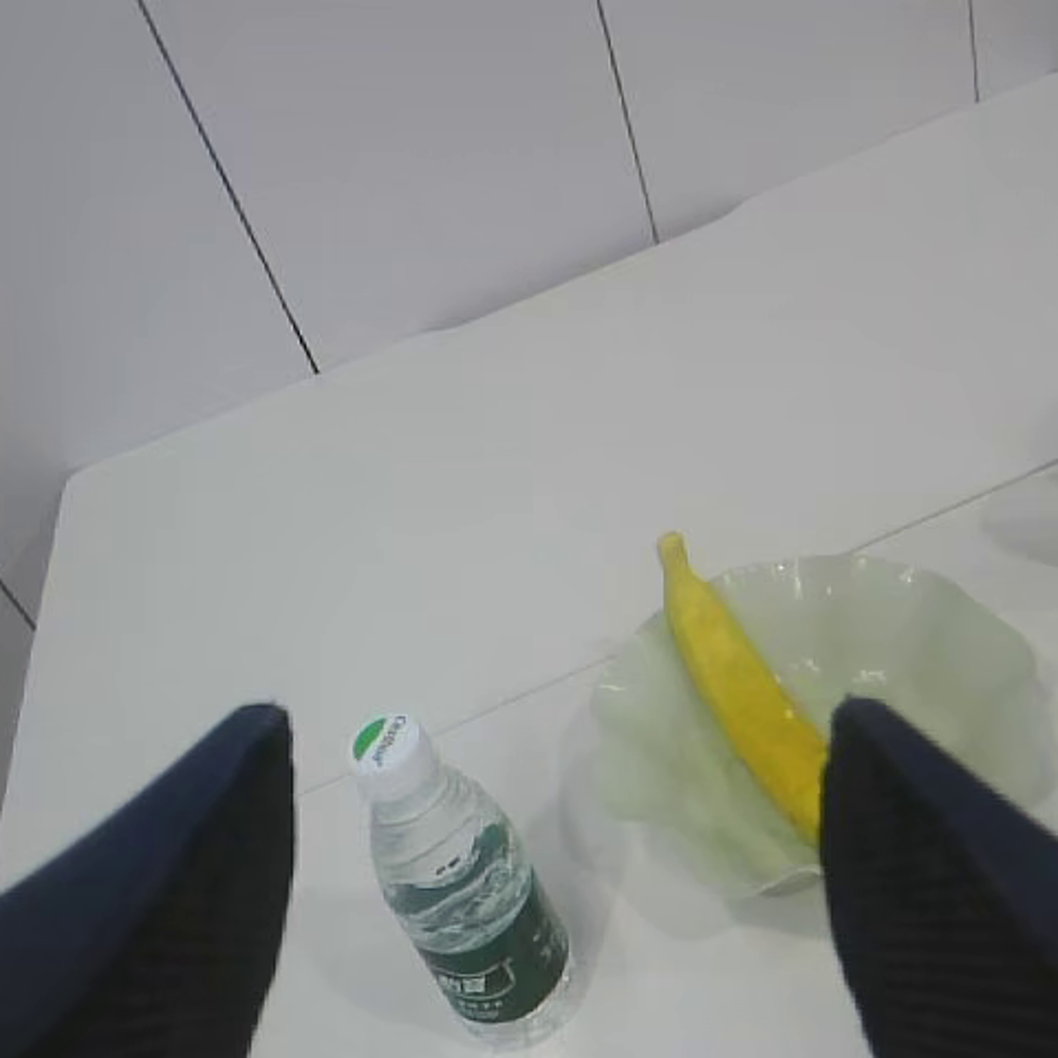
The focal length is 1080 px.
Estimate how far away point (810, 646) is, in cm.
60.2
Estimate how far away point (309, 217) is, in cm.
105.9
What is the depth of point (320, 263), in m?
1.087
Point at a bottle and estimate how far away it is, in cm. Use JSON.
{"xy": [461, 891], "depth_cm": 42.8}
